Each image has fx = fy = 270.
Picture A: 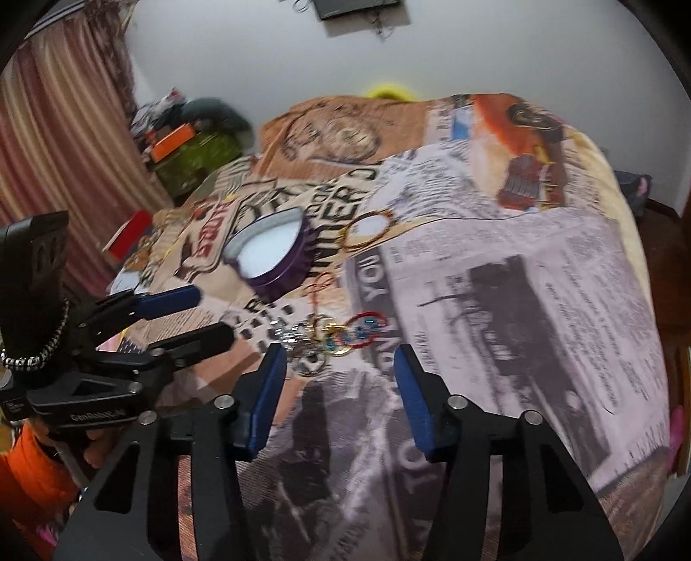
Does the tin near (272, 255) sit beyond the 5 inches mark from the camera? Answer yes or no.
Yes
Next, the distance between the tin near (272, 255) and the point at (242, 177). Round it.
34 inches
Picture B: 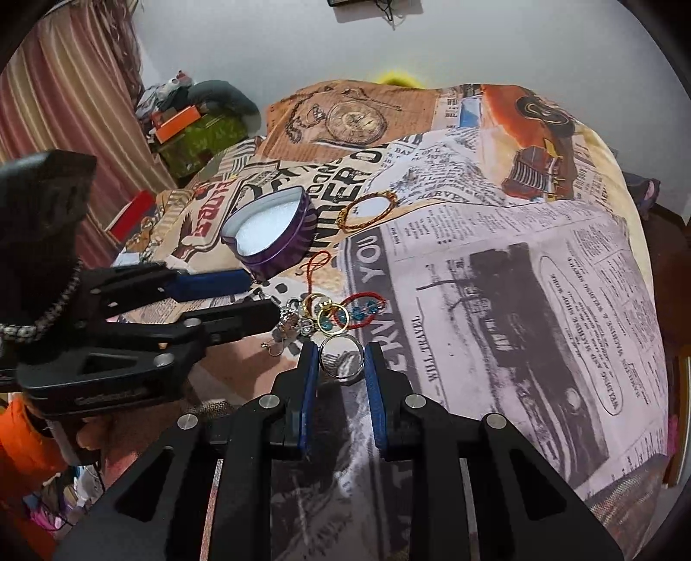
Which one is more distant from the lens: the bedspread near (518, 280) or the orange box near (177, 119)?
The orange box
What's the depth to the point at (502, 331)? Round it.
5 inches
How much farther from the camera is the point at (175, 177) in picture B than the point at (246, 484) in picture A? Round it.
55 inches
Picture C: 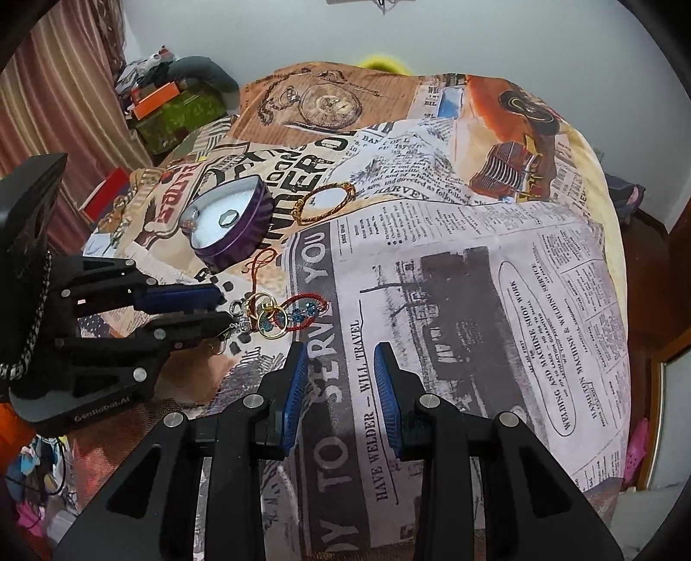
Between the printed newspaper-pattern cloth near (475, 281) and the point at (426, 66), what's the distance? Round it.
51 inches
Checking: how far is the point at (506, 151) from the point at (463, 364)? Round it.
15 inches
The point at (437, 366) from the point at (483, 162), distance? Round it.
11 inches
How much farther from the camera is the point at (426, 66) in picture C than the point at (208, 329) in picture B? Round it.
30 inches
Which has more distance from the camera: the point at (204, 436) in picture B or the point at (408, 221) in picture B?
The point at (408, 221) in picture B
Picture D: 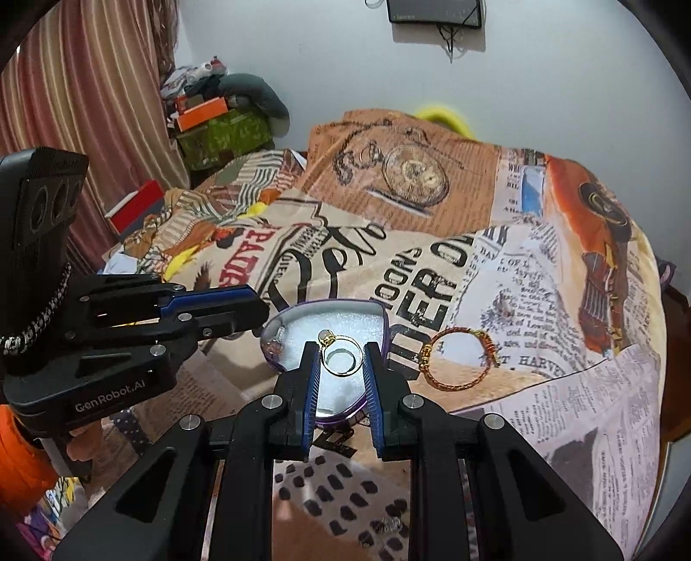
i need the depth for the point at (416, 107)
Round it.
41 inches
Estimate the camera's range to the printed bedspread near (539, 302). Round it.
8 inches
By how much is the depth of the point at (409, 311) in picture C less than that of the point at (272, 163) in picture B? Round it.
14 inches
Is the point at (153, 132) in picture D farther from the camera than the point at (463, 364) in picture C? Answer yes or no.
Yes
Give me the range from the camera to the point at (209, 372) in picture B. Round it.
6 inches
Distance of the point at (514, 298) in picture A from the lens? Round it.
6 inches
